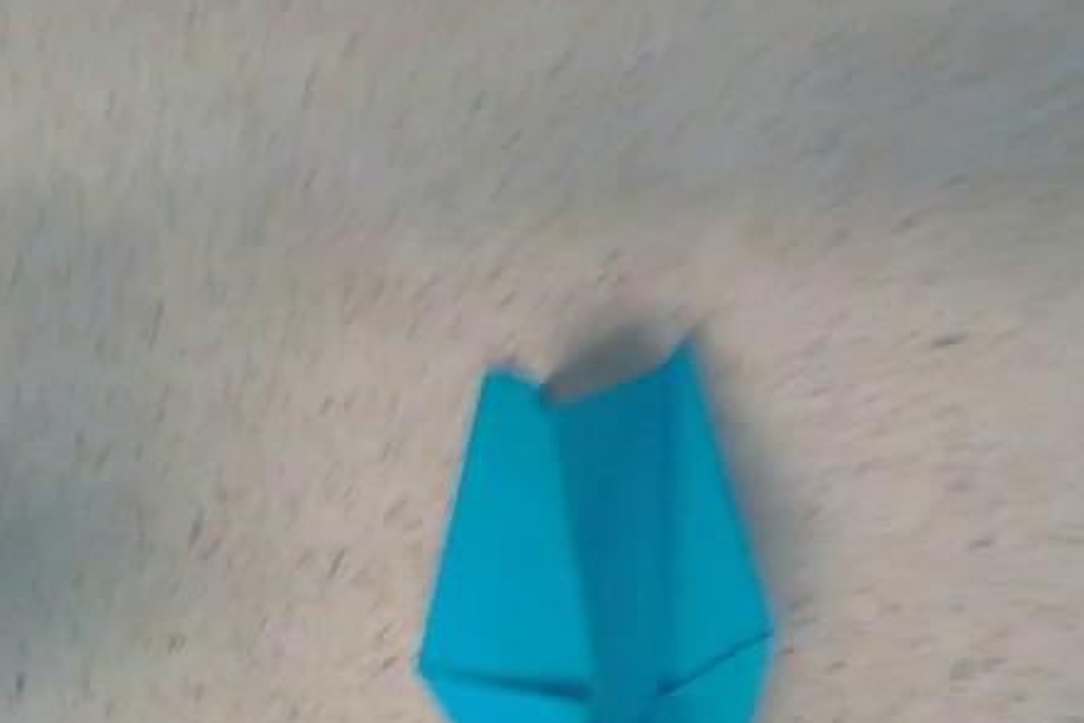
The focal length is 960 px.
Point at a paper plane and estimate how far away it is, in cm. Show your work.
Location: (596, 624)
Edges: (427, 623), (758, 698)
Apparent span = sqrt((758 - 427)**2 + (698 - 623)**2) = 339 px
Actual span ~ 10.1 cm
Distance from the camera = focal length * actual span / apparent span = 960 * 10.1 / 339 = 28.6 cm
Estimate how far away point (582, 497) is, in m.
0.289
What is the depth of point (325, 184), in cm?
34.6
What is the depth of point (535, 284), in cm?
32.1
